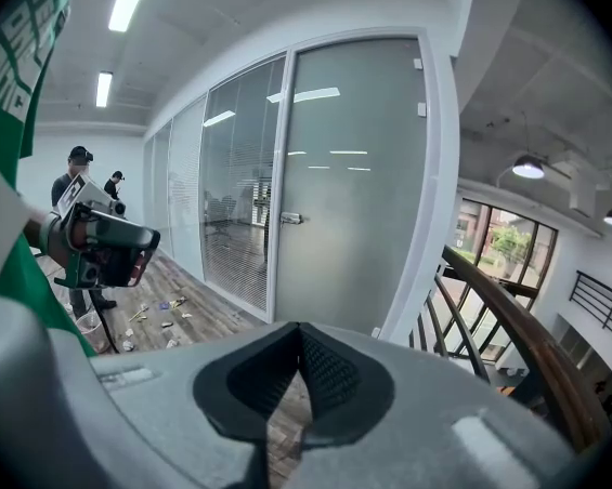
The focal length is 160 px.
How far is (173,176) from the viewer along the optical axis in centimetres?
184.0

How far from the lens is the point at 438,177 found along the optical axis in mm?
651

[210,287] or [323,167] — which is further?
[210,287]

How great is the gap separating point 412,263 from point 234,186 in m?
1.45

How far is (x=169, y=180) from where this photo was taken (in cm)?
192.3

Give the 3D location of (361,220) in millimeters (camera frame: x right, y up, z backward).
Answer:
(324, 141, -928)

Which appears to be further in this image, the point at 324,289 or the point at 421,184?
the point at 324,289

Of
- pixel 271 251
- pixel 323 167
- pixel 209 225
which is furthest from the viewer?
pixel 209 225

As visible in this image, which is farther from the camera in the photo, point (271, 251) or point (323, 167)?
point (271, 251)

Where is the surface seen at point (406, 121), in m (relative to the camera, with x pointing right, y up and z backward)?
(0.555, 0.661, -0.682)

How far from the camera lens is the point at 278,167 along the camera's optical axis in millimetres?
1059

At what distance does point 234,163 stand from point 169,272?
1.96 meters

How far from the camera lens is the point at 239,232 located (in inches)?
54.86

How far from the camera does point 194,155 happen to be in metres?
1.51

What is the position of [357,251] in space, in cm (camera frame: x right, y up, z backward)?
(31.7, -4.4, -97.5)

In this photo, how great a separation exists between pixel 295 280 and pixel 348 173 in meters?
0.84

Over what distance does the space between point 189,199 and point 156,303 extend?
1.27 metres

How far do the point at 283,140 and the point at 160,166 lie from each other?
2618 mm

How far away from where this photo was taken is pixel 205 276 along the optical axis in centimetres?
187.1

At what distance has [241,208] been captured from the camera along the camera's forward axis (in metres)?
1.33

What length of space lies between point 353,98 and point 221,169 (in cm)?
124.8

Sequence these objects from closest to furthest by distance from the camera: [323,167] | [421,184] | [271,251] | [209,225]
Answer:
[421,184] < [323,167] < [271,251] < [209,225]

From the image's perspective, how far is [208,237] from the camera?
1.65 m
